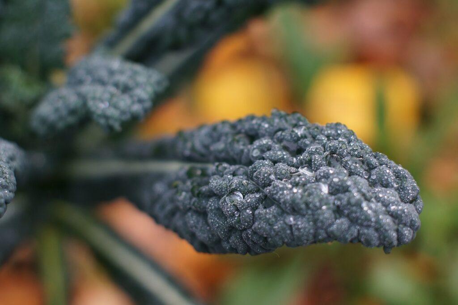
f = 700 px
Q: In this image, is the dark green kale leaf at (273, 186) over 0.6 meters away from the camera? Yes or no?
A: No
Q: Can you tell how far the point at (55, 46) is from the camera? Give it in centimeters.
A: 38.9 centimeters
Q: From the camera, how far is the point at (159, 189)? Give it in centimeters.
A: 34.8 centimeters
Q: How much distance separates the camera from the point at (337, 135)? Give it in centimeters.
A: 30.2 centimeters
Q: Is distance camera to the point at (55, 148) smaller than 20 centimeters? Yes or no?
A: No
